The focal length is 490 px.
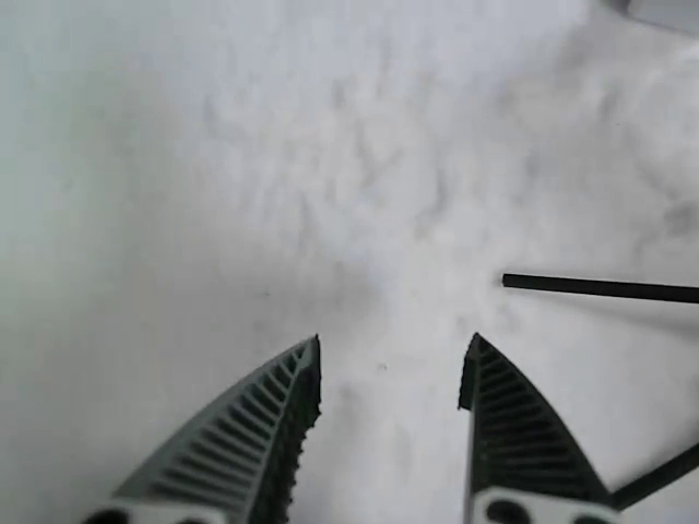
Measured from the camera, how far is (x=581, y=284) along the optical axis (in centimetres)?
16.3

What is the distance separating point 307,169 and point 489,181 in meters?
0.065

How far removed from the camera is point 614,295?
6.36 inches

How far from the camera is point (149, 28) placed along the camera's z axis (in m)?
0.198

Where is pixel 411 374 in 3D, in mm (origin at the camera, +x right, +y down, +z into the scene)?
(21, 39, 169)

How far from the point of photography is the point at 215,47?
193mm

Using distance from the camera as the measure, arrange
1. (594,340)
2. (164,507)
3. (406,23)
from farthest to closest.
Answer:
1. (406,23)
2. (594,340)
3. (164,507)

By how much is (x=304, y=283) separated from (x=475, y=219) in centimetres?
6.4

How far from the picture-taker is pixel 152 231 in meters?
0.189

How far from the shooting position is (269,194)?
183 millimetres

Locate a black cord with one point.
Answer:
[602, 287]

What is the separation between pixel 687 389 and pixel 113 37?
24.5 cm

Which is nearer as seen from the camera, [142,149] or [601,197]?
[601,197]

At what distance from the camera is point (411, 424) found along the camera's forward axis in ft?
0.548

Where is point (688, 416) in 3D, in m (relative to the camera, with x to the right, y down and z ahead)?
(0.106, 0.049, 0.155)

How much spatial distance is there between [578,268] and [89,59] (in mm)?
203

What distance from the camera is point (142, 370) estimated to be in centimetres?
18.3
